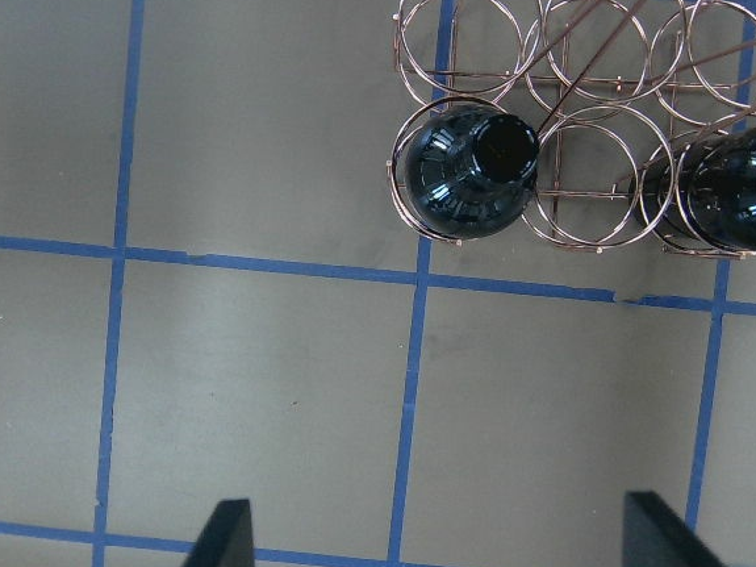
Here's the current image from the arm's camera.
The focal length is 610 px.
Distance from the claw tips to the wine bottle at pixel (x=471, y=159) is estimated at 5.1 inches.
